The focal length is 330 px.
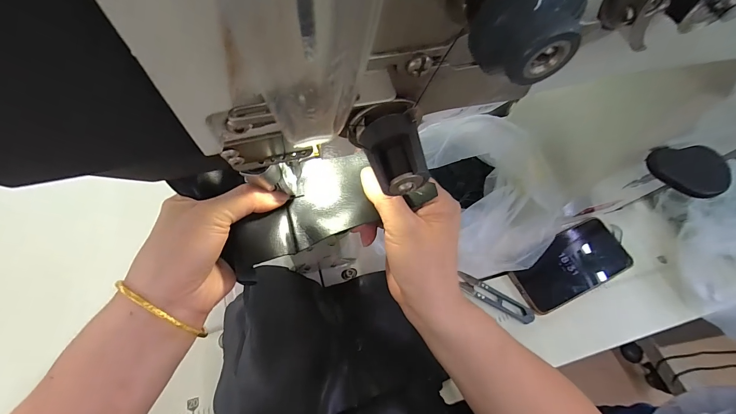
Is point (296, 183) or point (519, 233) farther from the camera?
point (519, 233)

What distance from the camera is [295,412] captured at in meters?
0.293

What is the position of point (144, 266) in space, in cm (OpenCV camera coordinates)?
(-13.3, 3.6, 19.8)

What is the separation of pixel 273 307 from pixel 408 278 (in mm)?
169

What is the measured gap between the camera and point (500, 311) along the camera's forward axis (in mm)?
401

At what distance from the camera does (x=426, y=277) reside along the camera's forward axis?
23.2cm

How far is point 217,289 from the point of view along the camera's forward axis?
8.68 inches

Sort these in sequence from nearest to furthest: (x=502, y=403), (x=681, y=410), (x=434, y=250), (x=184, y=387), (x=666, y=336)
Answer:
(x=434, y=250) → (x=502, y=403) → (x=184, y=387) → (x=681, y=410) → (x=666, y=336)

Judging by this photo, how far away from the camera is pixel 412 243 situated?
23.1 cm

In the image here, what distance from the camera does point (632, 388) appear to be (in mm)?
1067

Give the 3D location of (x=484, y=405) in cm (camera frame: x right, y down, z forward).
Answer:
(9.8, 16.9, 28.1)

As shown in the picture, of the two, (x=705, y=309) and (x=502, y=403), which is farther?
(x=705, y=309)

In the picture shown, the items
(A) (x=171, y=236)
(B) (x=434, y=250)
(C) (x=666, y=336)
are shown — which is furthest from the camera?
(C) (x=666, y=336)

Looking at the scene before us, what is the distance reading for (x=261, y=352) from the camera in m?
0.327

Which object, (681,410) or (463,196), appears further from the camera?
(681,410)

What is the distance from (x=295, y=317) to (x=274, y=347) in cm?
3.4

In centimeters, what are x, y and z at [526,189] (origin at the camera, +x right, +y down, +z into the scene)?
(17.9, -2.0, 37.5)

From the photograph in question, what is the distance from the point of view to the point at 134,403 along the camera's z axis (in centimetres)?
20.8

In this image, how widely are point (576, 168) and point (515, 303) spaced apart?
6.82 inches

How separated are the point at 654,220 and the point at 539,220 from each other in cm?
23.6

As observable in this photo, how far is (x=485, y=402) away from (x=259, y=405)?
0.664 feet

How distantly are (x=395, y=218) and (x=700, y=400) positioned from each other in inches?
27.88

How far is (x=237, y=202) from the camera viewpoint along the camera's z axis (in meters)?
0.216
